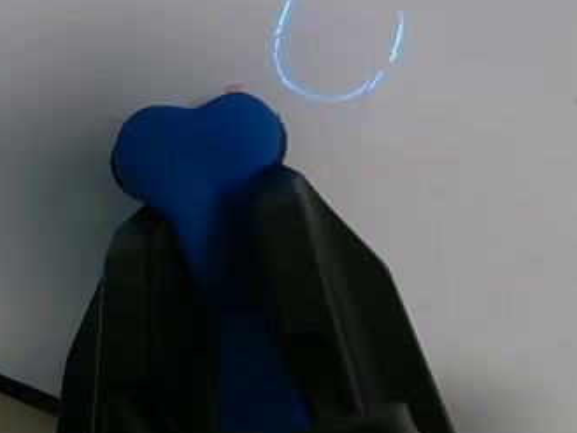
**How far does the camera sit from the point at (128,316)?**
9.4 cm

**For this image, determine the depth of the point at (214,339).**
11.4 cm

**How far off is the point at (234,125) from whoever took this picture?**
12.1 cm

**What distance separates the point at (220,305) from the point at (234,125)?**
3.1 cm

**What distance separates the point at (293,290) from the camera?**
9.3 cm

**Of the point at (386,302) and the point at (237,135), which is a longer way from the camera?**
The point at (237,135)

**how far between the point at (237,135) and the point at (214,339)**
3.5 cm

